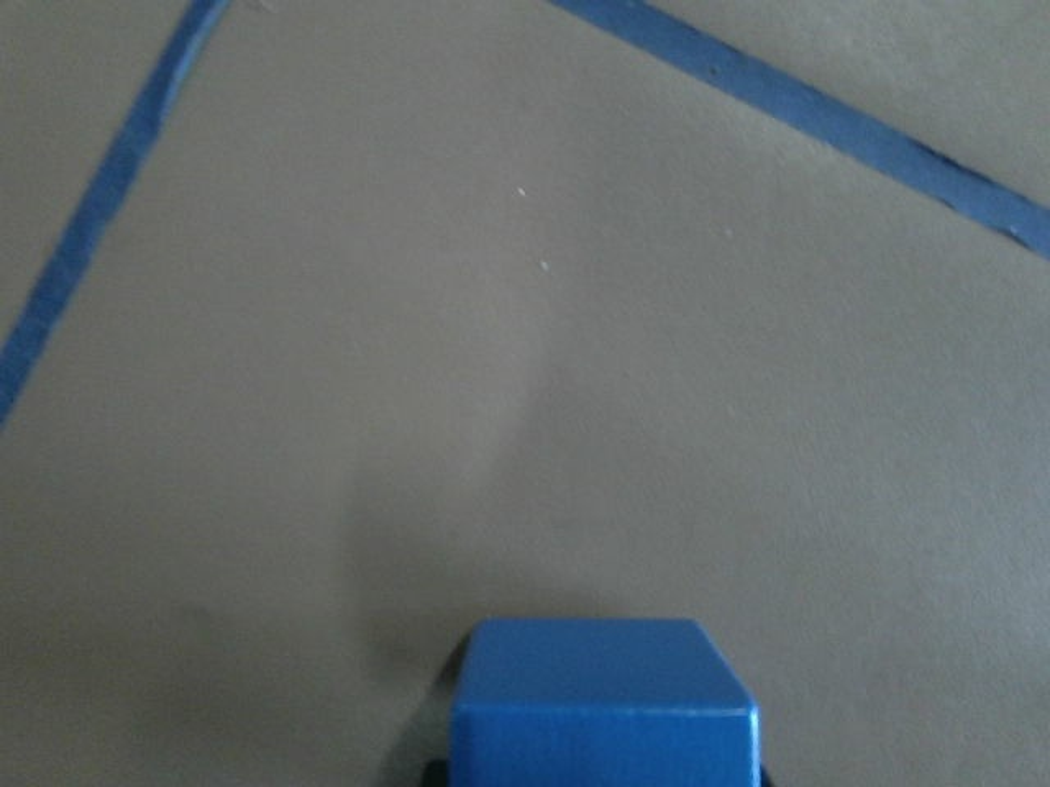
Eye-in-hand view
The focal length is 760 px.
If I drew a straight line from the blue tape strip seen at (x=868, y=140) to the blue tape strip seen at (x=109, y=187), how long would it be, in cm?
18.1 cm
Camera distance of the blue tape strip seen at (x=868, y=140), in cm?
17.5 cm
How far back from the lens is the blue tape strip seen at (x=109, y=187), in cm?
18.5 cm
